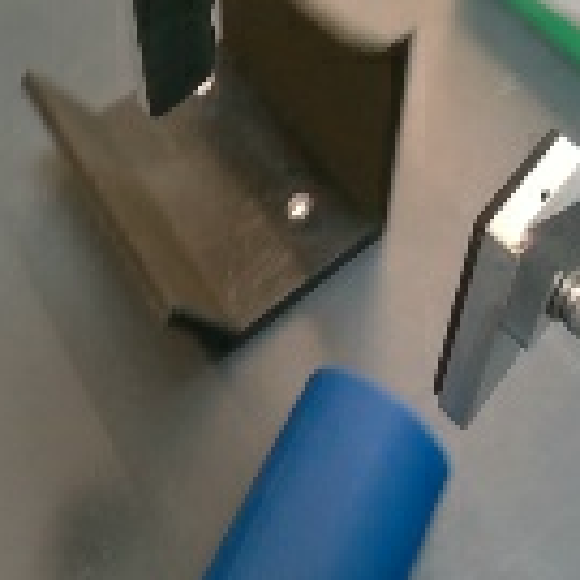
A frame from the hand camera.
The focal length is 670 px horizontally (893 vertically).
* **estimated depth of the fixture located at 251,174:** 30cm
* **point 259,195 or point 23,496 nearer camera:** point 23,496
* **point 328,174 z distance from camera:** 30cm
* **range to point 199,577:** 22cm
* **depth of point 479,487:** 23cm
* **range to point 281,530:** 19cm
* **point 324,92 depth value:** 28cm
* **line length the fixture located at 251,174 to point 328,174:** 3cm
